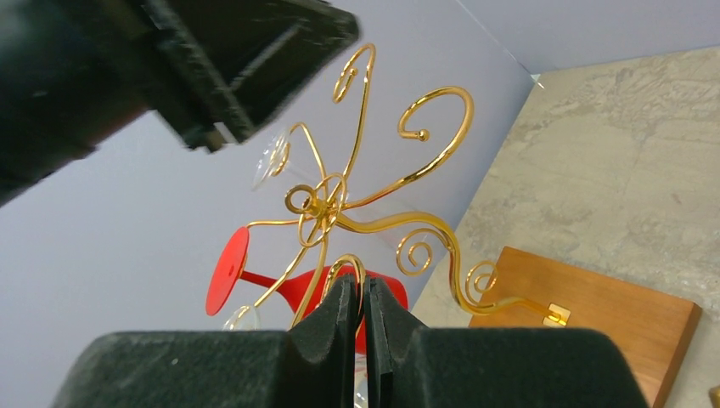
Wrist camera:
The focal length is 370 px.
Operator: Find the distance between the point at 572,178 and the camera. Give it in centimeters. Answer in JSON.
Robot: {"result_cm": 47.1}
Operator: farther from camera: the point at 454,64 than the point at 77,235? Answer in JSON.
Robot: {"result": true}
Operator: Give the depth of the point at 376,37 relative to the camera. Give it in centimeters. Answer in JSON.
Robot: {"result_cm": 52.9}
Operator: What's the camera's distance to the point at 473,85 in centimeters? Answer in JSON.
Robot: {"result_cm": 60.1}
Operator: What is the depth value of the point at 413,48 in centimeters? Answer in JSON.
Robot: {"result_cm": 55.3}
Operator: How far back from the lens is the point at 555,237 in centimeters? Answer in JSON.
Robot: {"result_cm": 45.4}
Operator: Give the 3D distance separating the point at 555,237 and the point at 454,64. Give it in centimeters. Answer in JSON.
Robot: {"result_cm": 30.9}
